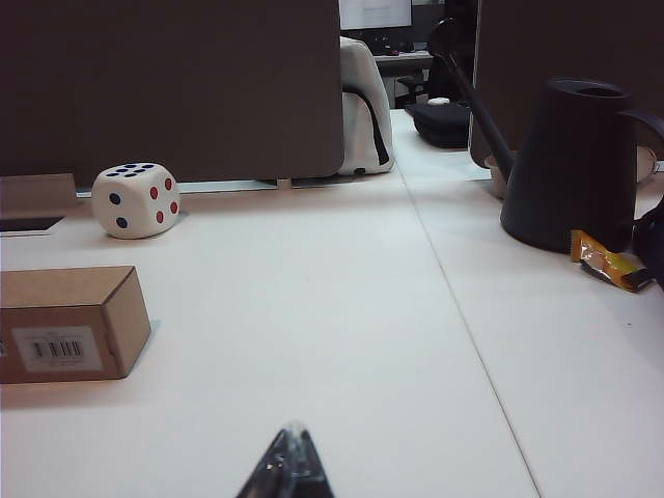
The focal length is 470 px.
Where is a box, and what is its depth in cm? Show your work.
Pixel: (66, 322)
Endpoints: (72, 267), (76, 380)
Size in pixels = √((76 - 72)² + (380 - 267)²) = 113 px
Physical size ≈ 9.1 cm
Depth = focal length × physical size / size in pixels = 470 × 9.1 / 113 = 37.8 cm
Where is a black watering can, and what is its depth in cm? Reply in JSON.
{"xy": [575, 165], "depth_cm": 49.0}
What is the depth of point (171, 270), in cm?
53.1
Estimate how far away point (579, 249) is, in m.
0.495
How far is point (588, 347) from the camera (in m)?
0.376
